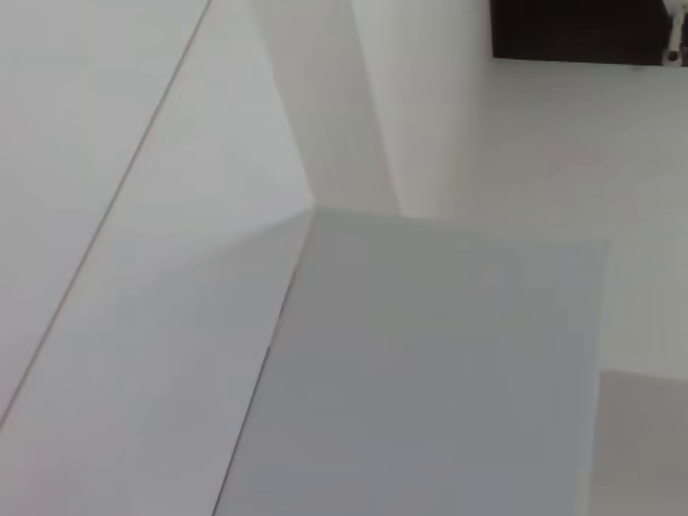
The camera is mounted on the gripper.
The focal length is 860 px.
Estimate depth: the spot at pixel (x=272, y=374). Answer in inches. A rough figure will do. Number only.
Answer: 42
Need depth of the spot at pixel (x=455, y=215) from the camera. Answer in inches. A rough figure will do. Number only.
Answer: 96
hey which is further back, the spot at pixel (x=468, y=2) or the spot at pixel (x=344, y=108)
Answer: spot at pixel (x=468, y=2)
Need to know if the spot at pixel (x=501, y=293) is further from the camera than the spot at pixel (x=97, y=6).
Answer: Yes
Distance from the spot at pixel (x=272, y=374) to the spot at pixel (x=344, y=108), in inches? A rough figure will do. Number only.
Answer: 21
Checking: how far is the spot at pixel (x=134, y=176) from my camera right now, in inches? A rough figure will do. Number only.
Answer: 29
